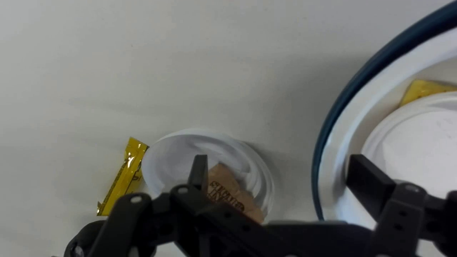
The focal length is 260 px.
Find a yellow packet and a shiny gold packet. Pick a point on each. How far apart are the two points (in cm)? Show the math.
Yellow packet: pixel (421, 91), depth ≈ 16.3 cm
Shiny gold packet: pixel (125, 179), depth ≈ 26.1 cm
Offset in the image plane ≈ 23.4 cm
Depth offset = 26.1 - 16.3 = 9.8 cm
Straight-line distance = sqrt(offset in the image plane^2 + depth offset^2) = sqrt(23.4^2 + 9.8^2) = 25.4 cm
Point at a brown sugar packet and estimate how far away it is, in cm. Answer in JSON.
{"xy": [232, 189], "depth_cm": 22.3}
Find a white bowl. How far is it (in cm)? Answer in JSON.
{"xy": [339, 139], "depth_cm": 14.9}
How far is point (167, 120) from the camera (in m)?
0.238
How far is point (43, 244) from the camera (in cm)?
36.5
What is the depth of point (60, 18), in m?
0.233
